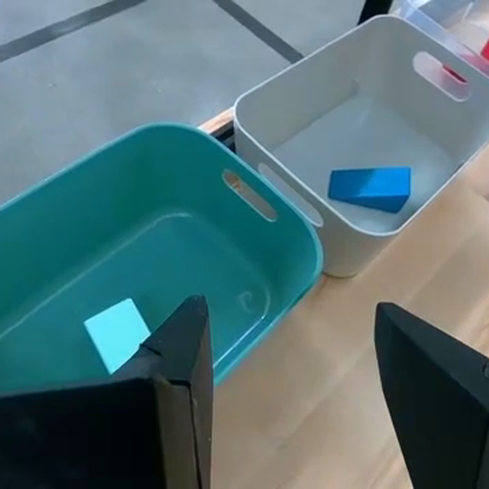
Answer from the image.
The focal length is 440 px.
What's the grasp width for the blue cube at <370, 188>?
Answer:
Around 1.2 in, I'd say.
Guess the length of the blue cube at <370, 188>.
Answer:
Estimated 2.5 in.
